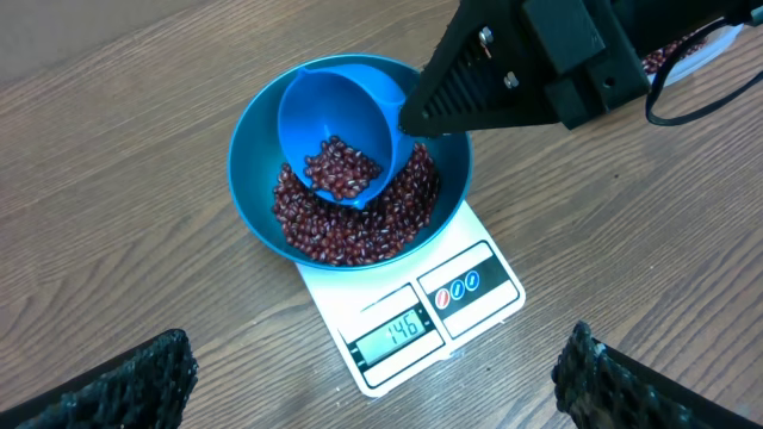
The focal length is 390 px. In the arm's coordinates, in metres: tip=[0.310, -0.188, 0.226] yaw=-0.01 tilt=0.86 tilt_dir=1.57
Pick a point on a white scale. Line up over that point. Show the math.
White scale: at (407, 309)
Going straight down, the gripper lands at: (383, 370)
Offset right in the picture ≈ 0.020 m
Offset up in the picture ≈ 0.046 m
Picture right, in the arm's axes = (cos(yaw), sin(yaw)) = (cos(-0.01), sin(-0.01)) = (1.000, -0.010)
Picture up, in the arm's axes = (-sin(yaw), cos(yaw)) = (0.010, 1.000)
Move = offset right × picture right + offset up × picture up = 0.020 × (1.000, -0.010) + 0.046 × (0.010, 1.000) = (0.020, 0.046) m
New position = tip + move = (0.310, -0.188) + (0.020, 0.046) = (0.330, -0.142) m
Distance to move = √(0.020² + 0.046²) = 0.050 m
Already lined up (within 0.02 m)? 0.050 ≥ 0.02, so no
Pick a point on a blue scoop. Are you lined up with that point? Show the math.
Blue scoop: at (342, 100)
Going straight down, the gripper lands at: (383, 370)
Offset right in the picture ≈ -0.026 m
Offset up in the picture ≈ 0.160 m
Picture right, in the arm's axes = (cos(yaw), sin(yaw)) = (cos(-0.01), sin(-0.01)) = (1.000, -0.010)
Picture up, in the arm's axes = (-sin(yaw), cos(yaw)) = (0.010, 1.000)
Move = offset right × picture right + offset up × picture up = -0.026 × (1.000, -0.010) + 0.160 × (0.010, 1.000) = (-0.024, 0.160) m
New position = tip + move = (0.310, -0.188) + (-0.024, 0.160) = (0.286, -0.028) m
Distance to move = √((-0.024)² + 0.160²) = 0.162 m
Lined up (within 0.02 m)? 0.162 ≥ 0.02, so no
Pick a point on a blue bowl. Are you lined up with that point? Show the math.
Blue bowl: at (255, 155)
Going straight down, the gripper lands at: (383, 370)
Offset right in the picture ≈ -0.095 m
Offset up in the picture ≈ 0.149 m
Picture right, in the arm's axes = (cos(yaw), sin(yaw)) = (cos(-0.01), sin(-0.01)) = (1.000, -0.010)
Picture up, in the arm's axes = (-sin(yaw), cos(yaw)) = (0.010, 1.000)
Move = offset right × picture right + offset up × picture up = -0.095 × (1.000, -0.010) + 0.149 × (0.010, 1.000) = (-0.094, 0.150) m
New position = tip + move = (0.310, -0.188) + (-0.094, 0.150) = (0.216, -0.038) m
Distance to move = √((-0.094)² + 0.150²) = 0.177 m
Lined up (within 0.02 m)? 0.177 ≥ 0.02, so no
